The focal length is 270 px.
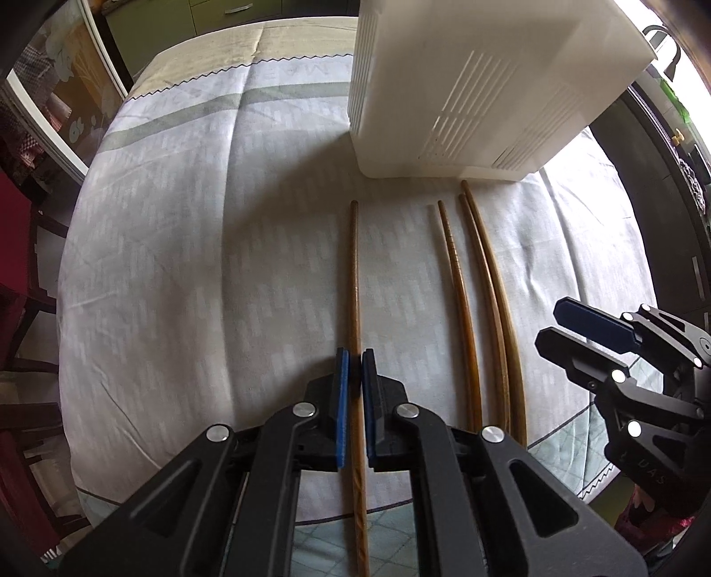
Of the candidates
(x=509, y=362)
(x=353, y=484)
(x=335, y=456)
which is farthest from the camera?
(x=509, y=362)

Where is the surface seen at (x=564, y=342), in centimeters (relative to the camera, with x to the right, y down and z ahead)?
(10.3, 2.5, 10.3)

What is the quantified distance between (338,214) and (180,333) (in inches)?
4.25

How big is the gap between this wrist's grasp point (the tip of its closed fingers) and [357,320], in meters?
0.021

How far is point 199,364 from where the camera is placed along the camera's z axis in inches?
4.73

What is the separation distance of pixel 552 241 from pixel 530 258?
0.110ft

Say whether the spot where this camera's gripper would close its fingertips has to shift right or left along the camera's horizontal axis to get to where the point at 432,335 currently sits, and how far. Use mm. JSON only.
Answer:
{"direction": "right", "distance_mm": 42}

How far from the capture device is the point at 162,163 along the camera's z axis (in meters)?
0.143

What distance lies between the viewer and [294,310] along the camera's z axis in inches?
5.22

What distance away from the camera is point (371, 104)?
0.325 feet

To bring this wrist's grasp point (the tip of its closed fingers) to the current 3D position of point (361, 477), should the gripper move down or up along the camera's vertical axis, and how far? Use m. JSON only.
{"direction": "down", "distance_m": 0.059}

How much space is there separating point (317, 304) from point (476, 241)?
0.100 meters

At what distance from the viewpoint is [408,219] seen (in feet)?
0.494

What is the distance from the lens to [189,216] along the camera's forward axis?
13.7cm

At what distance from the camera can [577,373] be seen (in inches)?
3.68

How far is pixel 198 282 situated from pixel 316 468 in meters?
0.110

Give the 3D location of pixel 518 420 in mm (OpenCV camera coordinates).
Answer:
(100, 78, 130)

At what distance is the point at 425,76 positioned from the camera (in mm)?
79

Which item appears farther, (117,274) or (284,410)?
(117,274)

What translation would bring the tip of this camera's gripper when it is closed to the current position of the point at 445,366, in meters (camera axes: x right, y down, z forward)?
(0.049, 0.005, 0.004)

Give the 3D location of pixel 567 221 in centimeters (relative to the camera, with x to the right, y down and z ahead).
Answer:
(17.9, -5.8, 17.1)

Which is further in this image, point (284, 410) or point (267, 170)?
point (267, 170)

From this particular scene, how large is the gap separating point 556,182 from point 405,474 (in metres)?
0.254

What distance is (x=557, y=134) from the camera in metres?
0.107

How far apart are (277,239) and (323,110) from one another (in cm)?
10.7

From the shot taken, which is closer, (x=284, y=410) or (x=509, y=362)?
(x=284, y=410)

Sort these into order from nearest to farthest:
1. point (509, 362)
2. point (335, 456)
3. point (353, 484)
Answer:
1. point (335, 456)
2. point (353, 484)
3. point (509, 362)
